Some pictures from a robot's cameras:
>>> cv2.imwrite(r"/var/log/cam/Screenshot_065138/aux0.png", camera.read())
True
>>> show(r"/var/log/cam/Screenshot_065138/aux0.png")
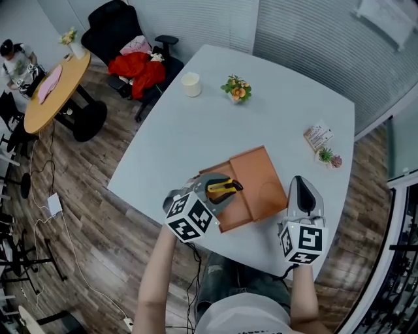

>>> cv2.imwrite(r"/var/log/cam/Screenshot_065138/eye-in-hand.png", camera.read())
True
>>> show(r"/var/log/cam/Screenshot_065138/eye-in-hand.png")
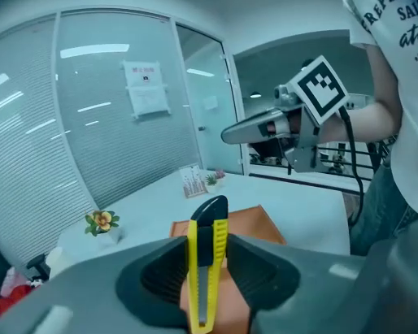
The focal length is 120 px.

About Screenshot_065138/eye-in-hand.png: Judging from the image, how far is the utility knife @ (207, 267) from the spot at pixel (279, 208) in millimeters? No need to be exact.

365mm

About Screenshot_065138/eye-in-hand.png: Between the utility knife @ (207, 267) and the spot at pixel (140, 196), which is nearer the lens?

The utility knife @ (207, 267)

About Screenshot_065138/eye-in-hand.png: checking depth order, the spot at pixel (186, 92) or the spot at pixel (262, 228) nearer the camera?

The spot at pixel (262, 228)

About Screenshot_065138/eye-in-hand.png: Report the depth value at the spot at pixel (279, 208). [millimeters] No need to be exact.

362mm

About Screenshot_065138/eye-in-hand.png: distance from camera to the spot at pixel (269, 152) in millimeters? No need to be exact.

221mm

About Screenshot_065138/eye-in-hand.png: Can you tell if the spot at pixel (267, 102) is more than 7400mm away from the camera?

No

